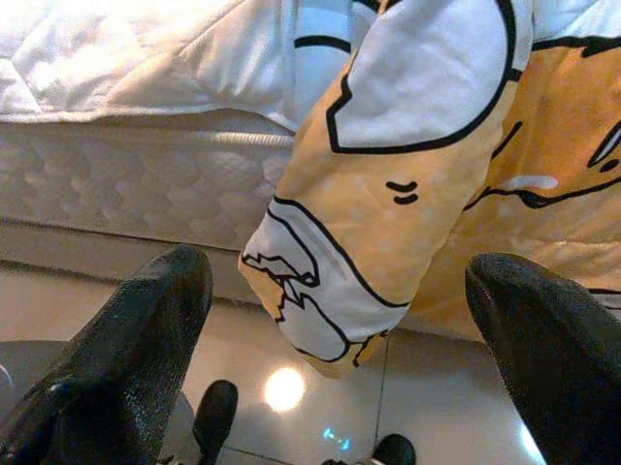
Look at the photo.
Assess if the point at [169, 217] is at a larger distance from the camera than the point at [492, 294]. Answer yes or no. Yes
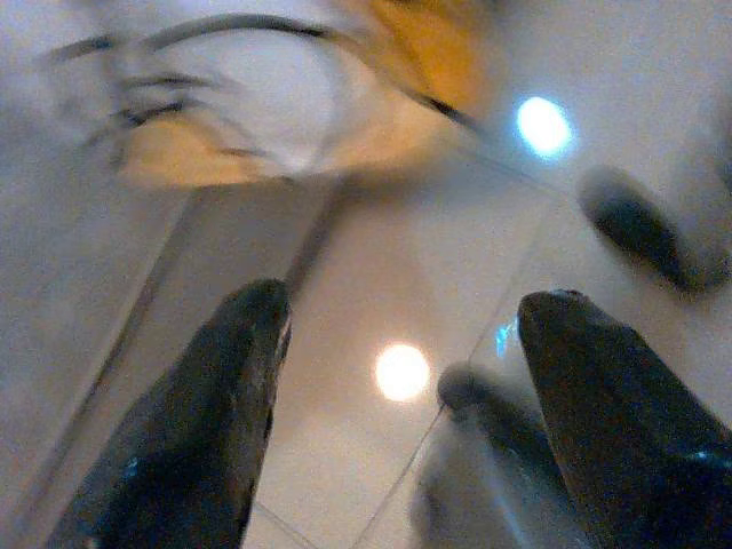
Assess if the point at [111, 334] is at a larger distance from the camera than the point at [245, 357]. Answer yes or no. Yes
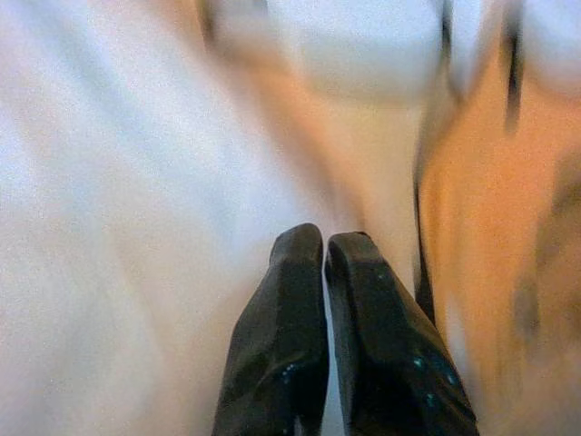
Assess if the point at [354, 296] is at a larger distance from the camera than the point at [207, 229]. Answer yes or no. No
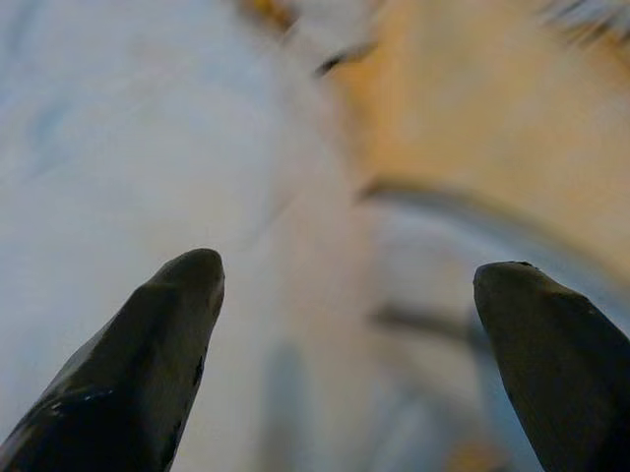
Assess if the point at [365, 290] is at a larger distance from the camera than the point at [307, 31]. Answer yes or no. No
